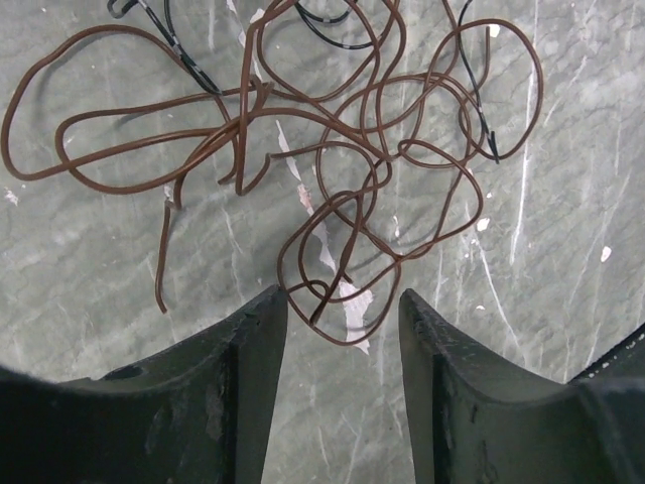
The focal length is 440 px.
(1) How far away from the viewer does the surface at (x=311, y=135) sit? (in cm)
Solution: 18.1 cm.
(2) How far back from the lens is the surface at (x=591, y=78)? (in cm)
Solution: 23.0 cm.
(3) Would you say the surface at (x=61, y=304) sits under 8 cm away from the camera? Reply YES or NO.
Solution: NO.
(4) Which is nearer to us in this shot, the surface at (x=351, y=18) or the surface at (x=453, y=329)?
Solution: The surface at (x=453, y=329).
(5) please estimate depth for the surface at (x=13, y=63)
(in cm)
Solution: 14.4 cm.
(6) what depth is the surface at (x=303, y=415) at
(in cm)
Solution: 20.6 cm.
